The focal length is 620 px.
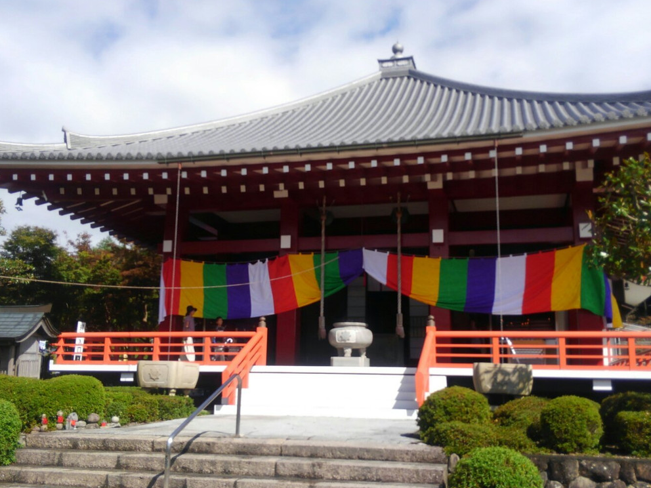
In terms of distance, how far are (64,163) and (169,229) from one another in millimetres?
2349

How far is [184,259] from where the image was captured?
1229 cm

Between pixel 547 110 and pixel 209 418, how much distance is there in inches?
337

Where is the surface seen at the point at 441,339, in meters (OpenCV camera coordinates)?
(2.13, 1.75, 11.31)

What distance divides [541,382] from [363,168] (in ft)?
14.3

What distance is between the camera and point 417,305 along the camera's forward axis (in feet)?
42.5

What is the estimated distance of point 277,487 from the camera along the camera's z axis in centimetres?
514

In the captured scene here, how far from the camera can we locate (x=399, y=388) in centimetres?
895

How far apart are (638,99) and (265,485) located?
9.51 metres

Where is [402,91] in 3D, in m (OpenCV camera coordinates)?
(2.05, -4.05, 16.42)

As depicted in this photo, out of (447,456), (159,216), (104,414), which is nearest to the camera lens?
(447,456)

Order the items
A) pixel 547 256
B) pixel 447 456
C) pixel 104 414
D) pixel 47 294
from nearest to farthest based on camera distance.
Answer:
1. pixel 447 456
2. pixel 104 414
3. pixel 547 256
4. pixel 47 294

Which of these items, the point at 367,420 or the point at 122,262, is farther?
the point at 122,262

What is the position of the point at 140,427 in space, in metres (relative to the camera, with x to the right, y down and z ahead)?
(-2.21, 2.20, 7.40)

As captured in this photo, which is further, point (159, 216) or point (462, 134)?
point (159, 216)

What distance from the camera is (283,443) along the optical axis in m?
5.84

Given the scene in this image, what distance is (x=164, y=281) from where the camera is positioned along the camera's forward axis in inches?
464

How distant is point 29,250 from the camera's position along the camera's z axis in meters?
24.6

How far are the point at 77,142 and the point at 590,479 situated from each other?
10.4 metres

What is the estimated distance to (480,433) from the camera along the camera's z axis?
560 cm

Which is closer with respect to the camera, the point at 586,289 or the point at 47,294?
the point at 586,289

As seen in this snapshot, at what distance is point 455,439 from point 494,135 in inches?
194

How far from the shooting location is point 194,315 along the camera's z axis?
11.7 m
